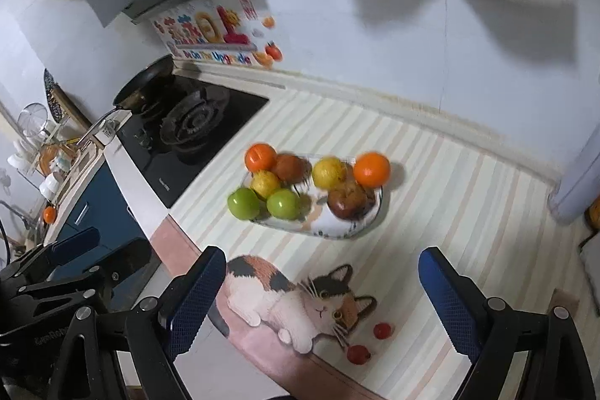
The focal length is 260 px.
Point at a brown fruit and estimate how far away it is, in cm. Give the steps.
Pixel: (289, 168)
Edges: (275, 163), (306, 175)
Size in the image = sqrt((306 - 275)**2 + (175 - 163)**2) = 33 px
Real size ~ 6.2 cm
Depth = focal length * real size / size in the image = 260 * 6.2 / 33 = 48.8 cm
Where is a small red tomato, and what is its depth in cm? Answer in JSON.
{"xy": [356, 354], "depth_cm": 30.0}
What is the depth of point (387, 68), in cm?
47.1
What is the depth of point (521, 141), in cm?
38.1
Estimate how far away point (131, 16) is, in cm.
72.7
